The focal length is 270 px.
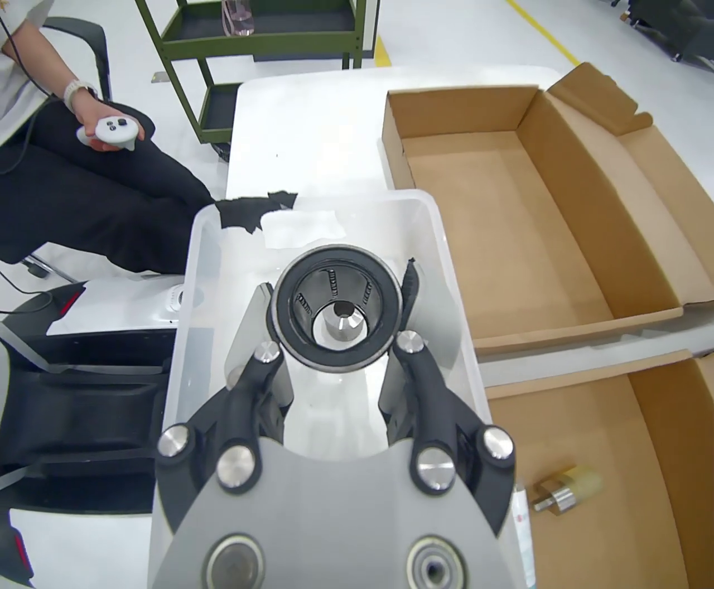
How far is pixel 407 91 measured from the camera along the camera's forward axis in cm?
32.1

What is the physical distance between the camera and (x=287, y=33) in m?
0.866

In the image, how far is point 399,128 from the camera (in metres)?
0.364

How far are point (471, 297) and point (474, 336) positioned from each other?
4.1cm

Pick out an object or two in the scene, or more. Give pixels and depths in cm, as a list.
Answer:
- cardboard box (612, 442): 21.7 cm
- tube (523, 521): 17.0 cm

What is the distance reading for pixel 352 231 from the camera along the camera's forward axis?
0.833 ft

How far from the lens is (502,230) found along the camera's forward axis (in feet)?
1.021

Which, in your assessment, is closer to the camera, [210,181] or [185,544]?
[185,544]

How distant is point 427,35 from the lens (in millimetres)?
1638

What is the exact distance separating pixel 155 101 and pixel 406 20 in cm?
171.2

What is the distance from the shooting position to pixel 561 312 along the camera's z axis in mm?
269

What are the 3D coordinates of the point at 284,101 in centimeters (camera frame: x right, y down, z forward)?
(-10.4, -29.3, 42.5)

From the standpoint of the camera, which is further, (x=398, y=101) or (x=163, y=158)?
(x=163, y=158)

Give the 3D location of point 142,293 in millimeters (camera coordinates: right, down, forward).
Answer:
(-430, 26, 543)

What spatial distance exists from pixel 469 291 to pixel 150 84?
6.799 ft

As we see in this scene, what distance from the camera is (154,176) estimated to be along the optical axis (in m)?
0.517

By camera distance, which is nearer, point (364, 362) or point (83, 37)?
point (364, 362)

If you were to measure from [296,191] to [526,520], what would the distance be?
0.389 meters
